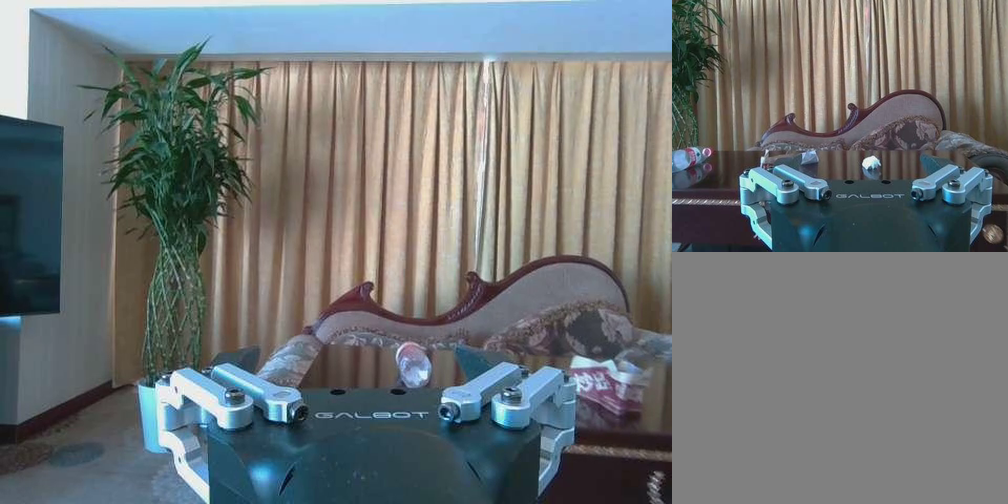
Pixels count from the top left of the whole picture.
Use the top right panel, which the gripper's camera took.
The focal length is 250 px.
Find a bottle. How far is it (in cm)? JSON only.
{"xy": [684, 158], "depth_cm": 81.7}
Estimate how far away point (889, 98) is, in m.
2.212
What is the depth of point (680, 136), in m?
2.193
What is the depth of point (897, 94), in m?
2.202
